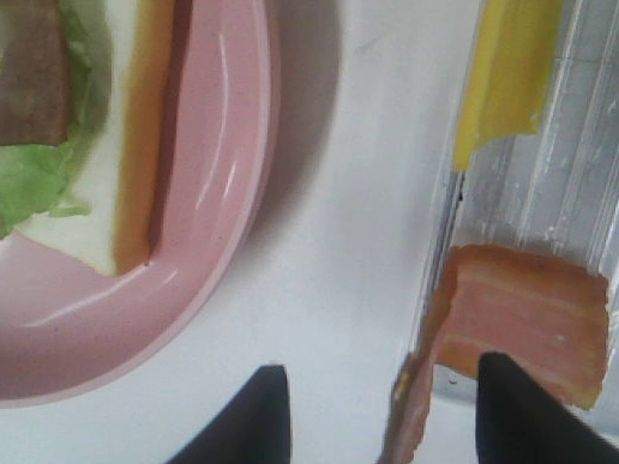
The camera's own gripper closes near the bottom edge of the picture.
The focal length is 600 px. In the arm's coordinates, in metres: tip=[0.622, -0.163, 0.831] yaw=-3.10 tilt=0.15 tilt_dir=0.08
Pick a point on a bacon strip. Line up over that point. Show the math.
Bacon strip: pixel (524, 305)
Spot straight below the gripper: (421, 273)
Gap right in the picture ≈ 0.031 m
Gap up in the picture ≈ -0.002 m
Picture right, in the arm's axes = (cos(yaw), sin(yaw)) = (cos(-3.10), sin(-3.10)) = (-0.999, -0.042)
Picture up, in the arm's axes = (-sin(yaw), cos(yaw)) = (0.042, -0.999)
Move = gap right * picture right + gap up * picture up = 0.031 * (-0.999, -0.042) + (-0.002) * (0.042, -0.999) = (-0.031, 0.001) m
Target = tip + move = (0.622, -0.163) + (-0.031, 0.001) = (0.591, -0.162) m
Length of the move = sqrt((-0.031)^2 + 0.001^2) = 0.031 m
Lined up to begin with (within 0.02 m)? 0.031 >= 0.02, so no
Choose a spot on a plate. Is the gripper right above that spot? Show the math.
Plate: pixel (68, 327)
Spot straight below the gripper: (421, 273)
Gap right in the picture ≈ -0.117 m
Gap up in the picture ≈ -0.023 m
Picture right, in the arm's axes = (cos(yaw), sin(yaw)) = (cos(-3.10), sin(-3.10)) = (-0.999, -0.042)
Picture up, in the arm's axes = (-sin(yaw), cos(yaw)) = (0.042, -0.999)
Move = gap right * picture right + gap up * picture up = -0.117 * (-0.999, -0.042) + (-0.023) * (0.042, -0.999) = (0.116, 0.028) m
Target = tip + move = (0.622, -0.163) + (0.116, 0.028) = (0.738, -0.135) m
Length of the move = sqrt(0.116^2 + 0.028^2) = 0.119 m
Lined up (within 0.02 m)? 0.119 >= 0.02, so no
